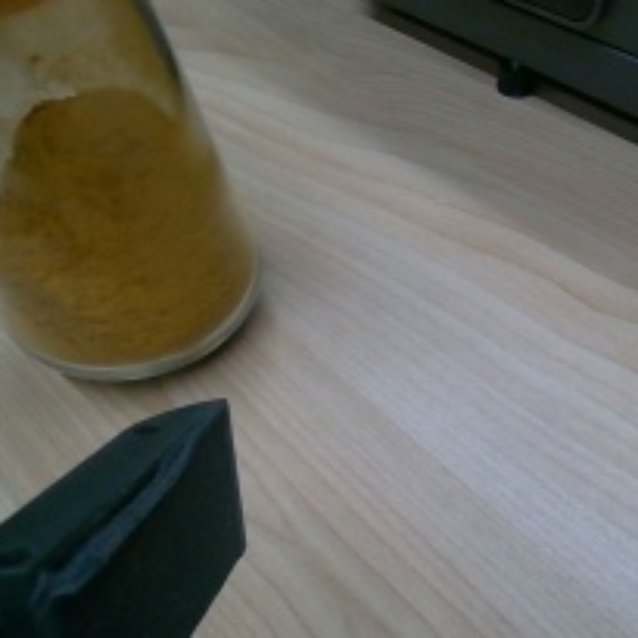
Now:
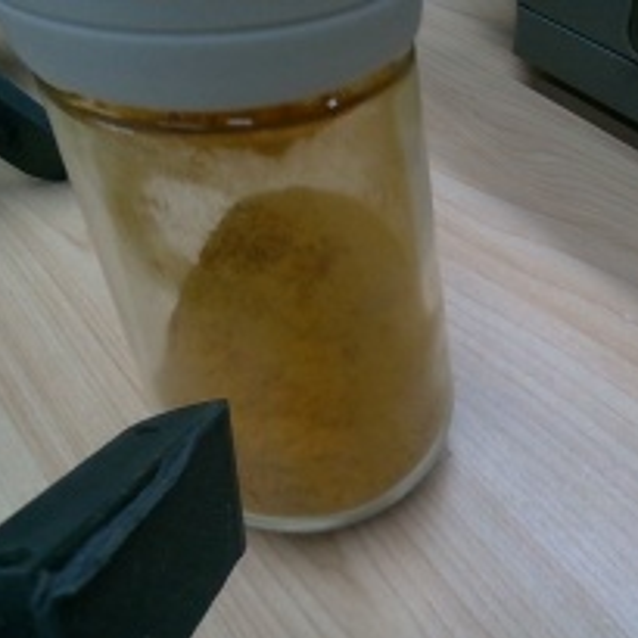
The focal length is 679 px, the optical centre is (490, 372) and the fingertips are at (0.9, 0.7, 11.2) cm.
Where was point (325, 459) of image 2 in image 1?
[136, 311]
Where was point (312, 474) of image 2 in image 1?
[125, 324]
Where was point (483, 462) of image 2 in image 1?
[298, 320]
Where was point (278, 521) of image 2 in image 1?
[102, 370]
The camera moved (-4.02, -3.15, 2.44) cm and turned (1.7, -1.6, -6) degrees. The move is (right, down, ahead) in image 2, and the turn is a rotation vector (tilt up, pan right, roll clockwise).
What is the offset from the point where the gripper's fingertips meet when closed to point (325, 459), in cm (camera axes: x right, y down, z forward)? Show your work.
Same point in image 1: (136, 311)
Lens distortion: small
Without the rotation = (136, 311) rotated by (-1.7, 1.6, 6) degrees = (168, 297)
Disparity in y = 297 - 459 = -162 px
Pixels from centre = 297 - 372 = -75 px
Depth = (focal length * move down - pixels from centre * move ahead) / disparity = (679 * (-3.15) - (-75) * 2.44) / (-162) = (-2138.85 - (-183)) / (-162) = -1955.85 / (-162) = 12.1 cm
Right of the camera = (x - centre x) * depth / focal length = (325 - 490) * 12.1 / 679 = -2.9 cm
Down from the camera = (y - centre y) * depth / focal length = (459 - 372) * 12.1 / 679 = 1.6 cm
Offset = (right, down, depth) - fingertips = (-2.9, 1.6, 12.1) - (0.9, 0.7, 11.2) = (-3.8, 0.9, 0.9) cm
Between the fingers? maybe
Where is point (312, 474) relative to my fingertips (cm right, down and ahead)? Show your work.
Same point in image 1: (125, 324)
Lens distortion: small
Without the rotation = (125, 324) rotated by (-1.7, 1.6, 6) degrees = (156, 308)
Disparity in y = 308 - 474 = -166 px
Pixels from centre = 308 - 372 = -64 px
Depth = (focal length * move down - pixels from centre * move ahead) / disparity = (679 * (-3.15) - (-64) * 2.44) / (-166) = (-2138.85 - (-156.16)) / (-166) = -1982.69 / (-166) = 11.9 cm
Right of the camera = (x - centre x) * depth / focal length = (312 - 490) * 11.9 / 679 = -3.1 cm
Down from the camera = (y - centre y) * depth / focal length = (474 - 372) * 11.9 / 679 = 1.8 cm
Offset = (right, down, depth) - fingertips = (-3.1, 1.8, 11.9) - (0.9, 0.7, 11.2) = (-4.0, 1.1, 0.7) cm
Between the fingers? maybe
